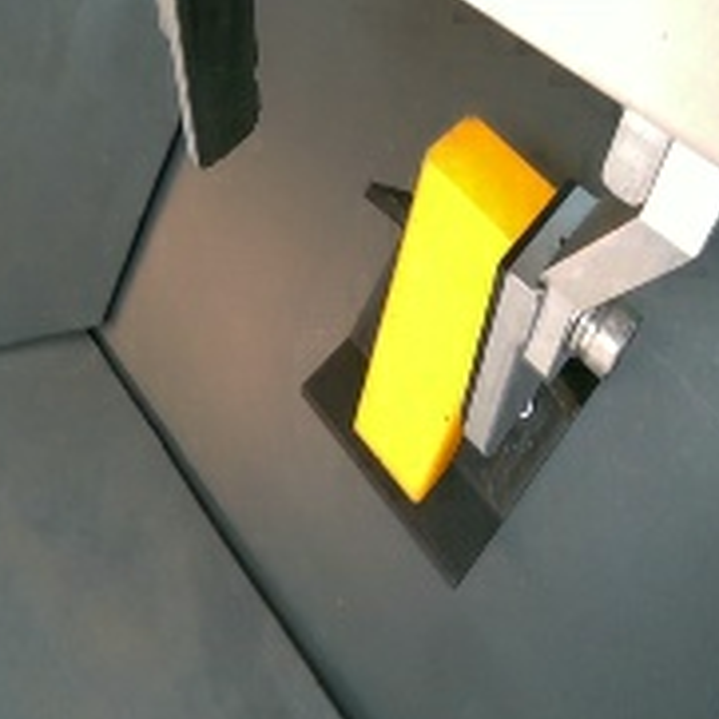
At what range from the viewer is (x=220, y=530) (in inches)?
17.42

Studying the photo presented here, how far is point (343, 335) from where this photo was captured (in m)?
0.387

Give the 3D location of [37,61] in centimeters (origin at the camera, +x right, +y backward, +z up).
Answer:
(-21.1, -39.2, 14.7)

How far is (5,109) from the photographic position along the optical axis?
40.1cm

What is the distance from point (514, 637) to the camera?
35.2 centimetres

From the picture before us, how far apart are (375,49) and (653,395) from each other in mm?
207

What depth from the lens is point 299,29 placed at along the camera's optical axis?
38.4cm

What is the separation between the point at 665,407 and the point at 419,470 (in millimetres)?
121

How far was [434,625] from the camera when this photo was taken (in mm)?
373

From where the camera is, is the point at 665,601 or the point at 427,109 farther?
the point at 427,109

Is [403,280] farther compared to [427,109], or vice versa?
[427,109]

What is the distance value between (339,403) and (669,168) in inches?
10.86

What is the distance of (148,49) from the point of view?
0.400 metres

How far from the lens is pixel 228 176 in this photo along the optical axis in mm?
416

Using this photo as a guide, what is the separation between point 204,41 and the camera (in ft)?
0.467

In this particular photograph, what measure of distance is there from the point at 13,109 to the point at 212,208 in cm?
14.1

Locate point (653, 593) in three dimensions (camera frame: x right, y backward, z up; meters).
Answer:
(0.147, -0.320, -0.089)

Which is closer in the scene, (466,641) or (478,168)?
(478,168)

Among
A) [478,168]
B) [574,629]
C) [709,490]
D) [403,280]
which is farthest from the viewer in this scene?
[574,629]

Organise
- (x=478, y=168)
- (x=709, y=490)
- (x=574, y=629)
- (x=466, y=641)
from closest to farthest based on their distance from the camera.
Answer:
(x=478, y=168) < (x=709, y=490) < (x=574, y=629) < (x=466, y=641)

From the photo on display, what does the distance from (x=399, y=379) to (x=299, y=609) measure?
177mm

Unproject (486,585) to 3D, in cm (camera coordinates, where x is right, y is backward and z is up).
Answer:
(7.2, -35.7, -9.7)

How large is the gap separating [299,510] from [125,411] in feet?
0.507
